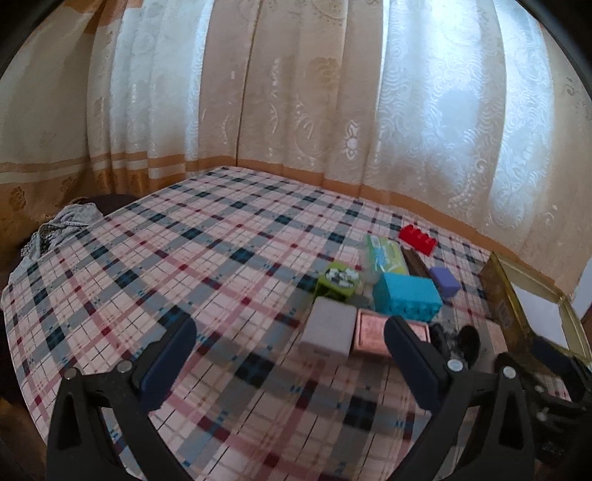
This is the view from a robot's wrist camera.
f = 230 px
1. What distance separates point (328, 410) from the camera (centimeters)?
12.4 cm
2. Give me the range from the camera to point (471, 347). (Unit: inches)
5.1 in
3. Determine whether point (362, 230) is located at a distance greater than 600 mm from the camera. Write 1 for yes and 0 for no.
0
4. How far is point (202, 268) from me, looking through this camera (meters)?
0.226 m
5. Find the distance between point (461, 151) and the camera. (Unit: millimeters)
308 mm
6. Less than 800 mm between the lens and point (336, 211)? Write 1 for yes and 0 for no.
1
